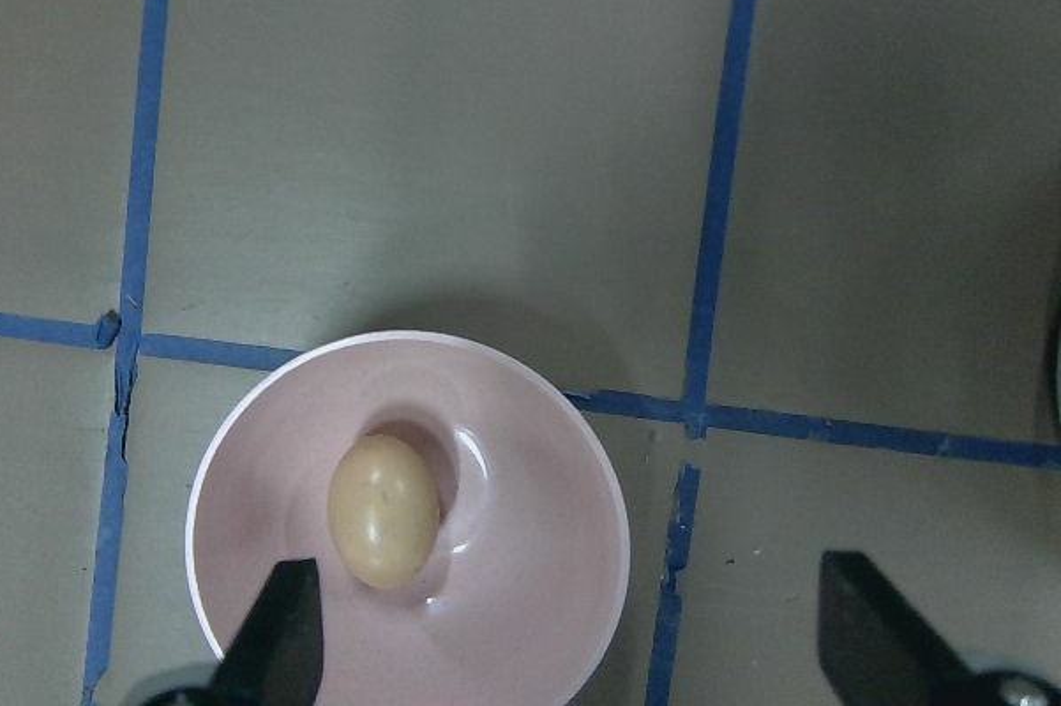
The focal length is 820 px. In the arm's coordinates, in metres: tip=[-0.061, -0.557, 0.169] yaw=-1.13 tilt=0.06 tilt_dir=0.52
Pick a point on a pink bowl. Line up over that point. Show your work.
Pink bowl: pixel (541, 443)
Spot straight below the gripper: (536, 423)
Gap right in the picture ~ 0.002 m
Gap up in the picture ~ -0.010 m
Picture right, in the arm's axes = (cos(yaw), sin(yaw)) = (cos(-1.13), sin(-1.13)) = (0.427, -0.904)
Picture up, in the arm's axes = (-sin(yaw), cos(yaw)) = (0.904, 0.427)
Move = gap right * picture right + gap up * picture up = 0.002 * (0.427, -0.904) + (-0.010) * (0.904, 0.427) = (-0.008, -0.006) m
New position = tip + move = (-0.061, -0.557) + (-0.008, -0.006) = (-0.069, -0.563) m
Distance to move = sqrt((-0.008)**2 + (-0.006)**2) = 0.010 m
Lined up before the move (within 0.02 m)? 0.010 < 0.02, so yes
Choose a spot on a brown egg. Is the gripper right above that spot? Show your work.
Brown egg: pixel (385, 514)
Spot straight below the gripper: (536, 423)
Gap right in the picture ~ -0.055 m
Gap up in the picture ~ -0.033 m
Picture right, in the arm's axes = (cos(yaw), sin(yaw)) = (cos(-1.13), sin(-1.13)) = (0.427, -0.904)
Picture up, in the arm's axes = (-sin(yaw), cos(yaw)) = (0.904, 0.427)
Move = gap right * picture right + gap up * picture up = -0.055 * (0.427, -0.904) + (-0.033) * (0.904, 0.427) = (-0.053, 0.036) m
New position = tip + move = (-0.061, -0.557) + (-0.053, 0.036) = (-0.114, -0.521) m
Distance to move = sqrt((-0.053)**2 + 0.036**2) = 0.064 m
Lined up (within 0.02 m)? 0.064 >= 0.02, so no
